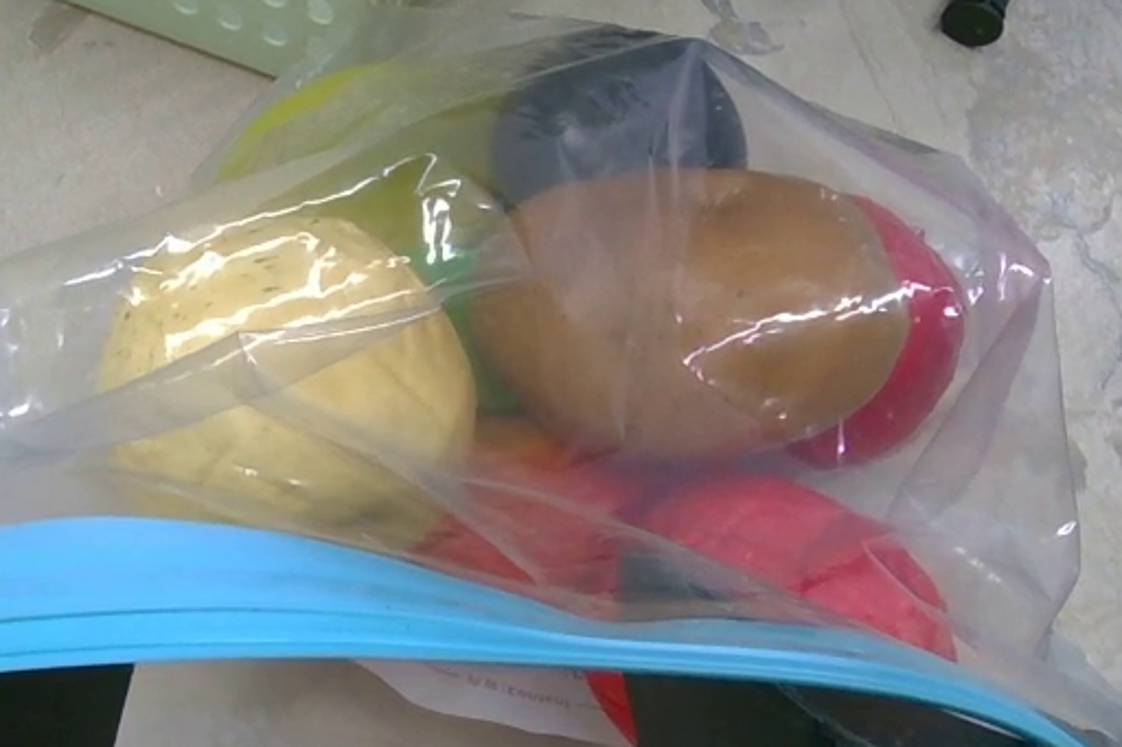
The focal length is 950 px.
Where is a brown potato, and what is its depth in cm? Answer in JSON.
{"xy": [700, 329], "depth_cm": 17.8}
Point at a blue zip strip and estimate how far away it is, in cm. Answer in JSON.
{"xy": [86, 592], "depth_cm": 8.5}
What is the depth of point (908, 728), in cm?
7.9
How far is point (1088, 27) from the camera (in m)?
0.395
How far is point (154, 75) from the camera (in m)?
0.308
